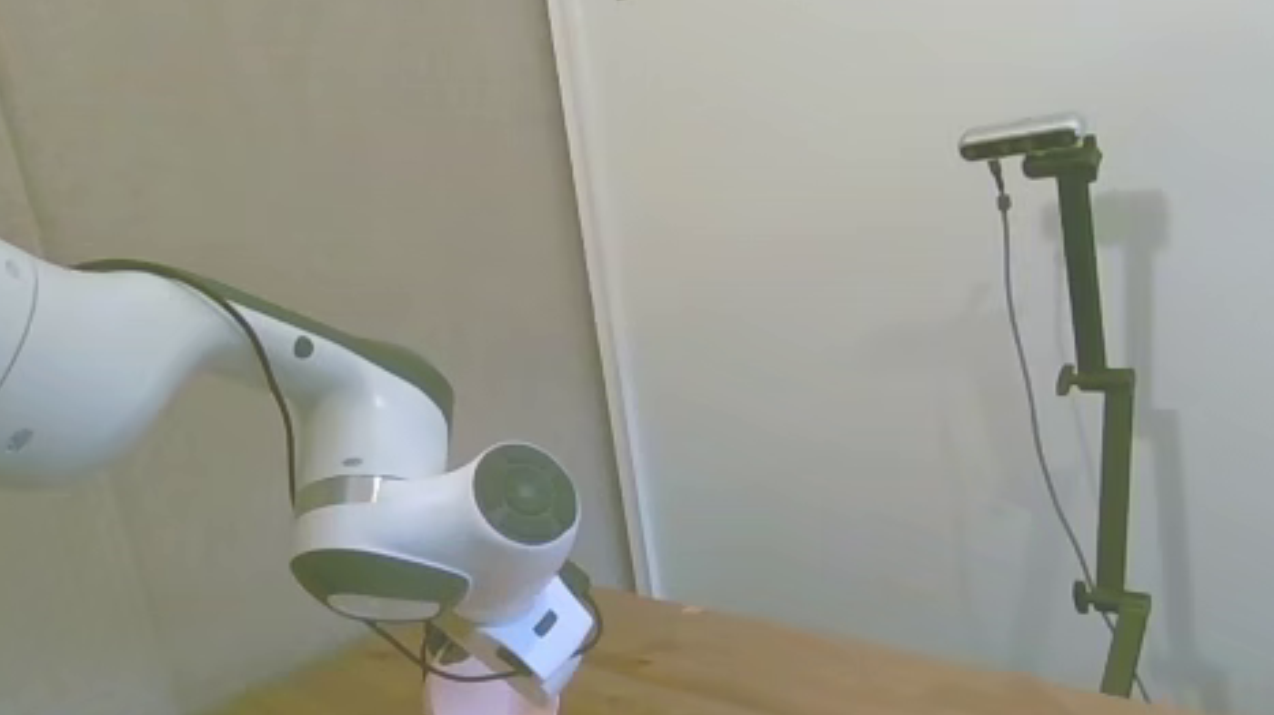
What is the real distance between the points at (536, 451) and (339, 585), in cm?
14.4
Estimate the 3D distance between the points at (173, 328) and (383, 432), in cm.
15.6
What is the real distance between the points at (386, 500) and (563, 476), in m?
0.110
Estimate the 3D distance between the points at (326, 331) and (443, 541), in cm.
15.2
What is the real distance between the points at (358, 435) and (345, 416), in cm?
1.8
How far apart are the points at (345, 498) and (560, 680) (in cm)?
23.8
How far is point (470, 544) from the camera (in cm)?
65.1
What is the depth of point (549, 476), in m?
0.674
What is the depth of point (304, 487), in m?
0.675
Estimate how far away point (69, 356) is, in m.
0.484
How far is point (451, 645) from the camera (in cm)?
89.1
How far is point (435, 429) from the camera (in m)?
0.709
